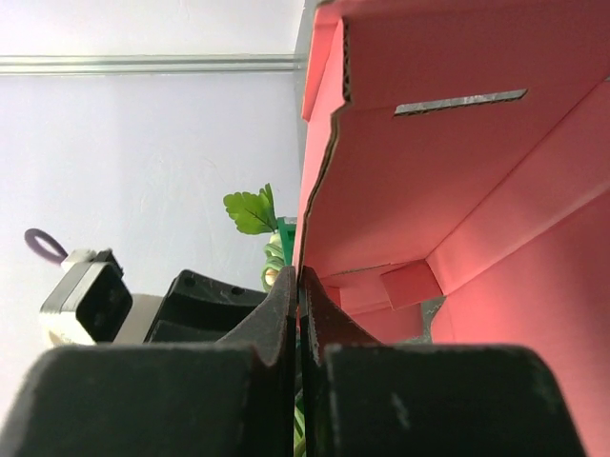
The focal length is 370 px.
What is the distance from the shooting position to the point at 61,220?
79.6 cm

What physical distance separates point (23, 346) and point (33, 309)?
78mm

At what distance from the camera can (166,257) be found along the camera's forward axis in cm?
82.3

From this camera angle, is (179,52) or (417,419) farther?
(179,52)

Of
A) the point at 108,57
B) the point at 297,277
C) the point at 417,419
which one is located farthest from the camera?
the point at 108,57

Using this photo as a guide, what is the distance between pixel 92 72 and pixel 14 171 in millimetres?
268

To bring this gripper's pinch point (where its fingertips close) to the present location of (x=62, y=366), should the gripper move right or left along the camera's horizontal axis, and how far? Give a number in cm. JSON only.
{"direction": "left", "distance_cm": 1.9}

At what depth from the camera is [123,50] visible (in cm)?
77.0

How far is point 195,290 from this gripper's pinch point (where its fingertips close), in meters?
0.121

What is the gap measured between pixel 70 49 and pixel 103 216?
0.347 metres

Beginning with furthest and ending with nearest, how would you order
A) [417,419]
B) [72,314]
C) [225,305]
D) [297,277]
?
1. [225,305]
2. [72,314]
3. [297,277]
4. [417,419]

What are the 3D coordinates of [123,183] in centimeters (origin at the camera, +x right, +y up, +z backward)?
(-39.4, 10.0, -81.2)

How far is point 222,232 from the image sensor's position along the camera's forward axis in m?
0.836

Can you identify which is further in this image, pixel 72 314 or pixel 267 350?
pixel 72 314

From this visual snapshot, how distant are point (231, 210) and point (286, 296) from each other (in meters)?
0.492

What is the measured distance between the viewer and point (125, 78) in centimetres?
80.9

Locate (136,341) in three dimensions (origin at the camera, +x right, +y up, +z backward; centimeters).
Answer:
(-10.6, -7.1, -23.5)

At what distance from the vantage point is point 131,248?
81.4cm

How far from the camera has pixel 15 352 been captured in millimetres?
782

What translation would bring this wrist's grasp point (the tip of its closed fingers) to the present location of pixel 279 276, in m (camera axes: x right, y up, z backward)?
(-0.006, 0.001, 0.017)

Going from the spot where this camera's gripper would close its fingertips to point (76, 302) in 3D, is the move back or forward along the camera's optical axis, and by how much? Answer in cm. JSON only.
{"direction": "forward", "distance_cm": 5.2}

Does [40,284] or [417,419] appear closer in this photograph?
[417,419]

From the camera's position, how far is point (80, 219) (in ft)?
2.628

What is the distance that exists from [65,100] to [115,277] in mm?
753

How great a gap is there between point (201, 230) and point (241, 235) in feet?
0.292

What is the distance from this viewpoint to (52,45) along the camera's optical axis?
73.2 cm

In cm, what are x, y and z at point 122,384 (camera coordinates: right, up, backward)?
(-1.6, -1.3, -3.2)
